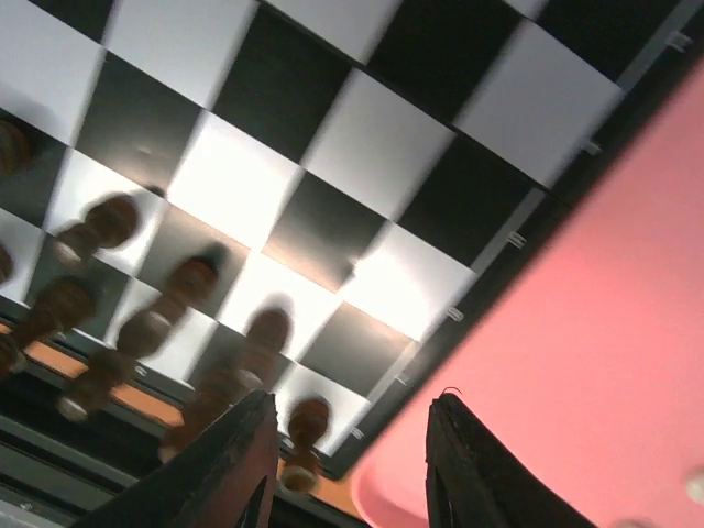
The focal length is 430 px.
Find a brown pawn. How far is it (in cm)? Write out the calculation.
Location: (111, 222)
Opposite edges: (55, 253), (137, 209)
Span in pixels = √((137 − 55)² + (253 − 209)²) = 93 px
Physical span ≈ 2.8 cm
Distance from the camera = focal length × physical span / span in pixels = 430 × 2.8 / 93 = 12.9 cm
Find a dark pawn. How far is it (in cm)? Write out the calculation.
Location: (309, 420)
Opposite edges: (297, 492), (312, 398)
Span in pixels = √((312 − 297)² + (492 − 398)²) = 95 px
Physical span ≈ 3.3 cm
Distance from the camera = focal length × physical span / span in pixels = 430 × 3.3 / 95 = 14.9 cm
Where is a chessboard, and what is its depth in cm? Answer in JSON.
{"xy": [370, 156], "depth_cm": 12.6}
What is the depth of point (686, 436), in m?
0.177
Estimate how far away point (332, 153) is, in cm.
12.6
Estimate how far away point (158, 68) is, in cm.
11.9
